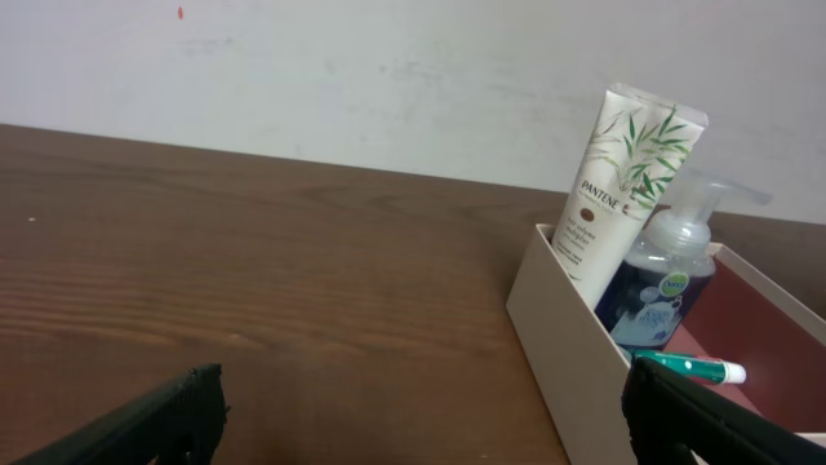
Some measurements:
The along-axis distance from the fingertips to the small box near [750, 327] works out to 207 millimeters.
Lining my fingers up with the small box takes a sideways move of 282 millimeters to the right.
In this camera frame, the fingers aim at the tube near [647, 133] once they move up.
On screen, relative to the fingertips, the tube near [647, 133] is higher.
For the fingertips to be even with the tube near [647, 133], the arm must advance 194 millimeters.
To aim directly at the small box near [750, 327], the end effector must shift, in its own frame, down.
